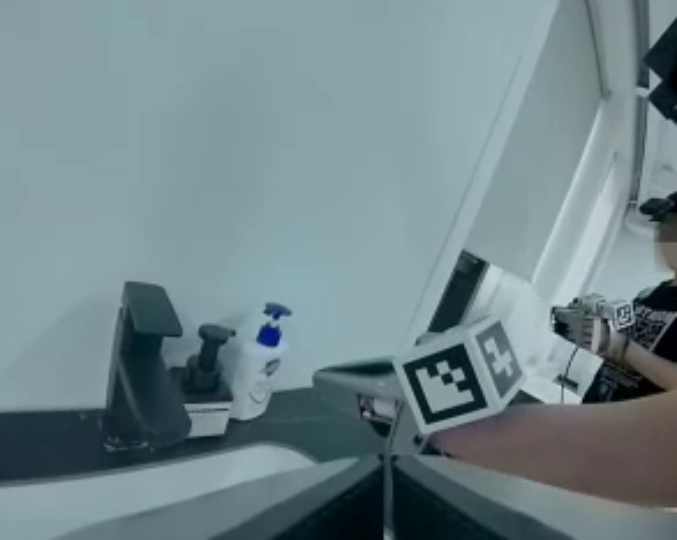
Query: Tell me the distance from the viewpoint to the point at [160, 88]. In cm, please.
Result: 34.2 centimetres
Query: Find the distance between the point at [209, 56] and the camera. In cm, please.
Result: 35.9 centimetres
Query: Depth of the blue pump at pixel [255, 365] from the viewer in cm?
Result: 46.1 centimetres
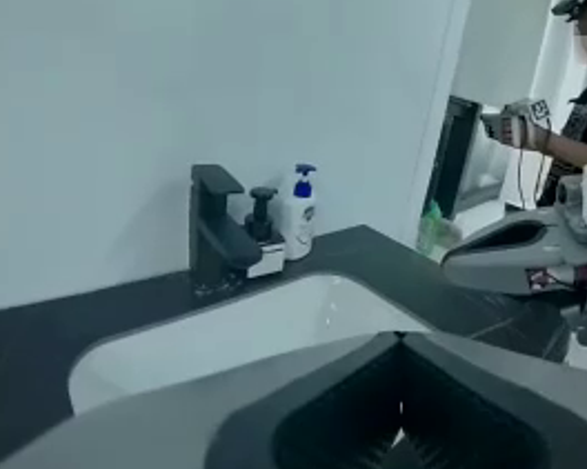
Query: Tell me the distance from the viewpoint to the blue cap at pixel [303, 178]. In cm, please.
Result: 60.7 centimetres
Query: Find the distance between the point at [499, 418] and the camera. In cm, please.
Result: 6.1 centimetres
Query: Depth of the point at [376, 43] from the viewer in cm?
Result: 61.0 centimetres
